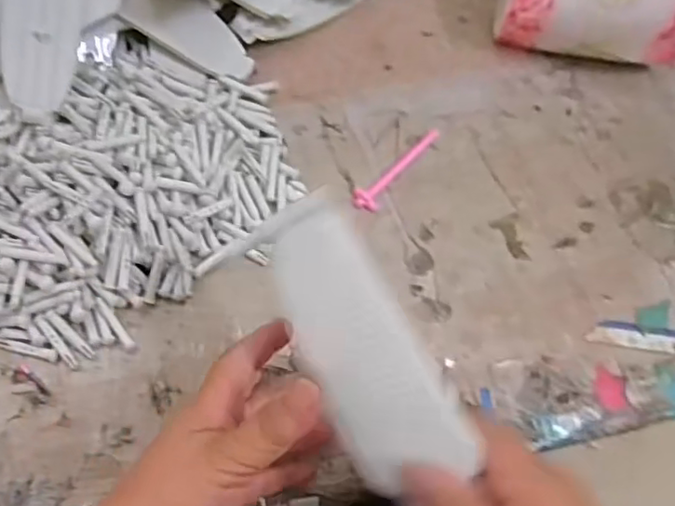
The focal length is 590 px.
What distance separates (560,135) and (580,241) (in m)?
0.092

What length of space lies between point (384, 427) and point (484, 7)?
40.1 cm

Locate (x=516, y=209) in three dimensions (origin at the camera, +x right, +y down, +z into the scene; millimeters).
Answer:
(122, -28, 457)

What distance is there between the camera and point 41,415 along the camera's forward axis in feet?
1.091

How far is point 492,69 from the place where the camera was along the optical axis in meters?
0.514

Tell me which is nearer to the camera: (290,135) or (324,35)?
(290,135)

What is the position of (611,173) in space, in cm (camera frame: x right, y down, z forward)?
(19.4, -5.5, 48.7)

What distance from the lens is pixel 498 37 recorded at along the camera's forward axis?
52.0cm

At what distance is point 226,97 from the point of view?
0.441 m

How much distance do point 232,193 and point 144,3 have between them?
16.2 centimetres

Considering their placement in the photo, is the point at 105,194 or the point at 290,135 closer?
the point at 105,194

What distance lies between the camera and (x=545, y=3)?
47.6 cm

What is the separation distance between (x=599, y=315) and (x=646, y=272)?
50 mm

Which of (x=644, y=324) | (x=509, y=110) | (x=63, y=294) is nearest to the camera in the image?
(x=63, y=294)

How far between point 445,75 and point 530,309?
0.198 meters

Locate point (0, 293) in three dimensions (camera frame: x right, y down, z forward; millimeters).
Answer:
(-206, 24, 333)

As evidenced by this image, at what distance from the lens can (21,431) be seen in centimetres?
32.5

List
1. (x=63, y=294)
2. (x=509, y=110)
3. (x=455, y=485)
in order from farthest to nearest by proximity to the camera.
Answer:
(x=509, y=110) > (x=63, y=294) > (x=455, y=485)

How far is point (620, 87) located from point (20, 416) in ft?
1.660

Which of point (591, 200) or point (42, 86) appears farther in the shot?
point (591, 200)

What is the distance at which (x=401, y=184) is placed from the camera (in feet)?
1.472

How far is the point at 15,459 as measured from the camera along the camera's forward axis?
0.316 metres

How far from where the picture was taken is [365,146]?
459mm
